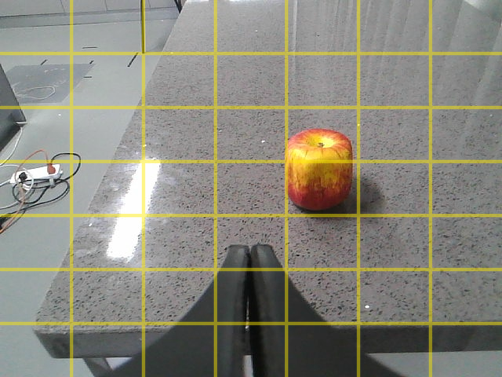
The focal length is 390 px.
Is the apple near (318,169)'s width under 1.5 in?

nope

